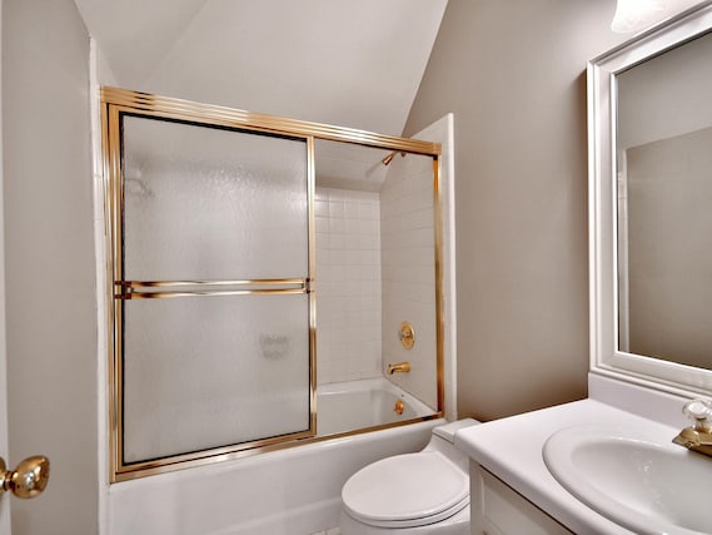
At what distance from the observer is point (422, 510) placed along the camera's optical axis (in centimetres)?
113

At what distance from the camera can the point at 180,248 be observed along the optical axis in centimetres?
141

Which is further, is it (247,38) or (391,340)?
(391,340)

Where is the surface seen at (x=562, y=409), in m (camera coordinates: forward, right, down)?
(0.97, 0.60, 0.41)

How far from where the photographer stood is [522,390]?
1382 mm

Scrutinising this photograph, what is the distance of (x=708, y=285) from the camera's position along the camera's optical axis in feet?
2.80

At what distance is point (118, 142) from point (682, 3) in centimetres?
182

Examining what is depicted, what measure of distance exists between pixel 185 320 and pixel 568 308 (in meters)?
1.48

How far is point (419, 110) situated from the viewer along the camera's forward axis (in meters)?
2.11

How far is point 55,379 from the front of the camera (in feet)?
2.95

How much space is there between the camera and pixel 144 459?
1.36m

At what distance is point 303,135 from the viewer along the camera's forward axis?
1.59 metres

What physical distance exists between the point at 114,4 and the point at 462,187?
5.12 feet

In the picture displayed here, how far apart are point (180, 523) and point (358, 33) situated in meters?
2.44

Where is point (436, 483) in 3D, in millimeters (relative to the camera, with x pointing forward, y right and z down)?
(1295, 310, 828)

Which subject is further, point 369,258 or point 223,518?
point 369,258

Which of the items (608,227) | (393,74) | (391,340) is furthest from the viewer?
(391,340)

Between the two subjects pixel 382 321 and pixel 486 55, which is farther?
pixel 382 321

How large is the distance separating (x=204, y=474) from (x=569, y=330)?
152 centimetres

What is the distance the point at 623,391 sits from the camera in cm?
96

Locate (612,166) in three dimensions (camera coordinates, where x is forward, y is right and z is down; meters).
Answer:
(1.03, 0.79, -0.31)

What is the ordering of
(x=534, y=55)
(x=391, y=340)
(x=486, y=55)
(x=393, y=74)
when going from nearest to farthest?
(x=534, y=55), (x=486, y=55), (x=393, y=74), (x=391, y=340)

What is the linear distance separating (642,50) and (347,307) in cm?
213
